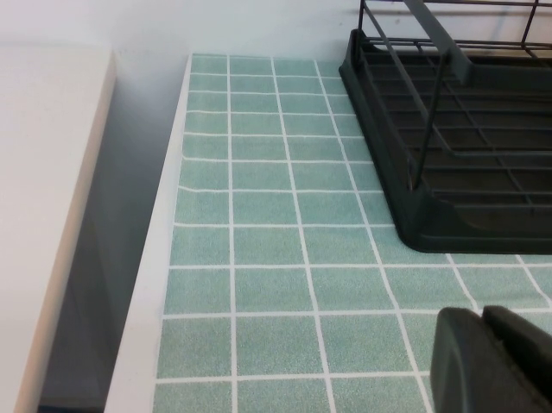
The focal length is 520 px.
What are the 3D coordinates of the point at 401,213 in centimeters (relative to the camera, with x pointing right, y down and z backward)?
(9.3, 0.5, -39.1)

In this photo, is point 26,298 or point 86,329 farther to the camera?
point 86,329

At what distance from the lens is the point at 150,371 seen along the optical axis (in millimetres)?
287

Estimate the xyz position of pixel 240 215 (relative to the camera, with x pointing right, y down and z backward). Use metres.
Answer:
(-0.027, 0.007, -0.397)

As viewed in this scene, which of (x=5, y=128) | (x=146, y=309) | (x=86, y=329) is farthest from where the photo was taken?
(x=86, y=329)

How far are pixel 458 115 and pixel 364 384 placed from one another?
0.34m

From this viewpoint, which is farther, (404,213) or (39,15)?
(39,15)

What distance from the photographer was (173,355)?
29.6 cm

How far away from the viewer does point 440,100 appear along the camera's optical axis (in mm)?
559

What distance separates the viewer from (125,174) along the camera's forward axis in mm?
729

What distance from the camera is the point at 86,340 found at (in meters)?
0.93

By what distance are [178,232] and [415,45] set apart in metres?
0.40

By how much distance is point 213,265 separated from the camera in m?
0.35

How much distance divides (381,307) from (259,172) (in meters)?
0.17

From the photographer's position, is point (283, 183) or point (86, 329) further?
point (86, 329)

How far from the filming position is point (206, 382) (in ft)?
0.93

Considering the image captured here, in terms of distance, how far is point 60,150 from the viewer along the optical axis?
1.480 ft

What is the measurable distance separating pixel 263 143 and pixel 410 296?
0.682 feet

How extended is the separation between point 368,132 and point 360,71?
11.2cm

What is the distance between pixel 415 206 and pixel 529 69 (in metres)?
0.12

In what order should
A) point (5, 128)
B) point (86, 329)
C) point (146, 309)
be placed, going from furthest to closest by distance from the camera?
1. point (86, 329)
2. point (5, 128)
3. point (146, 309)

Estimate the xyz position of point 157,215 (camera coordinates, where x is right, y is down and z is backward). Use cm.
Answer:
(-8.8, 0.6, -39.1)

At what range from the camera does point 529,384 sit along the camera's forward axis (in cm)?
8.3
